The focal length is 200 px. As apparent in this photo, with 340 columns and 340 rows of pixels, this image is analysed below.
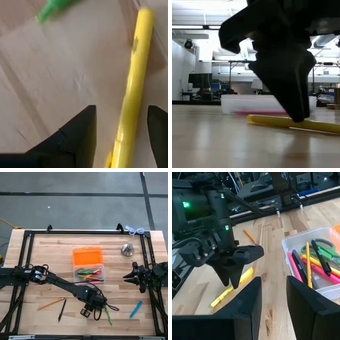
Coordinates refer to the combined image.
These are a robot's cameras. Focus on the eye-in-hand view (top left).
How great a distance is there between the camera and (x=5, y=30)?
0.126 m

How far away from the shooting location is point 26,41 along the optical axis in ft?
0.409

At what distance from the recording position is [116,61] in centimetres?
11.7

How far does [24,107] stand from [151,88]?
78mm

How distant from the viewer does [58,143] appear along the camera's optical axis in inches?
2.62

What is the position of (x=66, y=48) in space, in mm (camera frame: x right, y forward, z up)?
(-10, 121, 21)

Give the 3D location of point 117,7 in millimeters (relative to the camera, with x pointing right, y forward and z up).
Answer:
(20, 115, 45)

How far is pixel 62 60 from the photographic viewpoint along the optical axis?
0.122 metres

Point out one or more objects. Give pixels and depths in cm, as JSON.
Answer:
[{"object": "long yellow plastic marker", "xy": [128, 92], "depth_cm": 11.1}]

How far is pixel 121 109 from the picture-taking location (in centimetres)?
11.6

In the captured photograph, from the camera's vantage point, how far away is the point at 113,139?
0.398 ft

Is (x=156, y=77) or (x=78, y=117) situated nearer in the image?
(x=78, y=117)

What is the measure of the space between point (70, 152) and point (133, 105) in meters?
0.060

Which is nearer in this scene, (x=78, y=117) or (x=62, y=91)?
(x=78, y=117)

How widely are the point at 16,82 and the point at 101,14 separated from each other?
0.066 m

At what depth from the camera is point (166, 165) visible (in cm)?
7.8

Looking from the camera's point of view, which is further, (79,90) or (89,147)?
(79,90)

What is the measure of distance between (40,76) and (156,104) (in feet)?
0.236
